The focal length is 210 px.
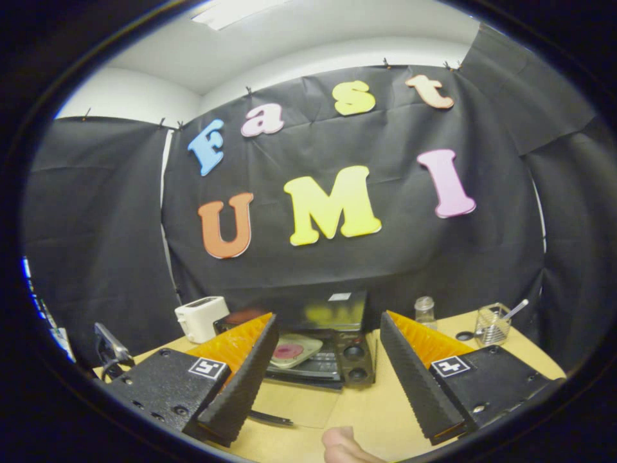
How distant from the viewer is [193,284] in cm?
89.9

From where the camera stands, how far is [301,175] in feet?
2.63

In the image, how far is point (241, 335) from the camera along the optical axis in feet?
0.36

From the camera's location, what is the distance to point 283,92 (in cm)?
82.3

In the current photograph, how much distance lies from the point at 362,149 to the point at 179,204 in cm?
93.2

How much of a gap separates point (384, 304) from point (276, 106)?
1.10 metres

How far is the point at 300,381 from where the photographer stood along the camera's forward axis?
32.1 cm

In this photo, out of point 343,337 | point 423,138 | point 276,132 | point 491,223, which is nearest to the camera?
point 343,337

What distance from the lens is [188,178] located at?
3.038ft

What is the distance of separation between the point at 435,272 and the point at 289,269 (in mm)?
551

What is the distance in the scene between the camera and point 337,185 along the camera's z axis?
76.7cm

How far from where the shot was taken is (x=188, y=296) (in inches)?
35.91

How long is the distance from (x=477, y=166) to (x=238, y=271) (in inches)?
44.22

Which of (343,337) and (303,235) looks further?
(303,235)

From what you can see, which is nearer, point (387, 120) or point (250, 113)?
point (387, 120)

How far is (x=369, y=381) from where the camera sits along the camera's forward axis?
0.871 feet

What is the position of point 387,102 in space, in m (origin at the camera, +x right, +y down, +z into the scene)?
(0.337, -0.664, 0.709)

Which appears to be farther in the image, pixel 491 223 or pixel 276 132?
pixel 276 132

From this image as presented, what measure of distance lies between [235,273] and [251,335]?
79.2cm

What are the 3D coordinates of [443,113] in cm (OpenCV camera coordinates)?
(58.5, -61.0, 62.6)

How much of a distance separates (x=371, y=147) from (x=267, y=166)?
1.445 ft

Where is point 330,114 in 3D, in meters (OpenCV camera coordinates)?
(0.085, -0.582, 0.770)

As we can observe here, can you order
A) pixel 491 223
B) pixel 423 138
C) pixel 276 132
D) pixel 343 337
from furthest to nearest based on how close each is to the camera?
pixel 276 132 > pixel 423 138 > pixel 491 223 > pixel 343 337
